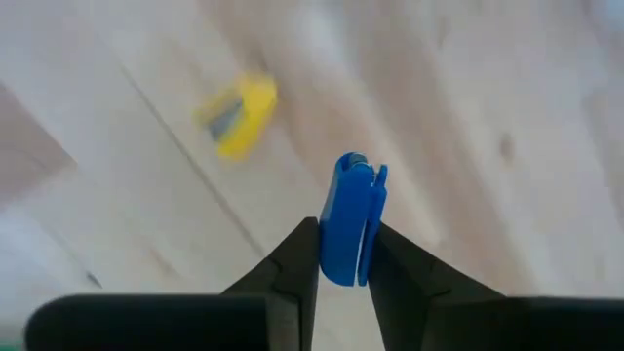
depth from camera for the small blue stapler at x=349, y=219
Roughly 3.6 inches.
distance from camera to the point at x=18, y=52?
Roughly 5.1 inches.
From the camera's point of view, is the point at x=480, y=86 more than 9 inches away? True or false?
False.
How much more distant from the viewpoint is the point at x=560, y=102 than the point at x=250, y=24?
Roughly 1.4 inches.
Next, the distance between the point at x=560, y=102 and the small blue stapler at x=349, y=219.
Roughly 6.5 inches.
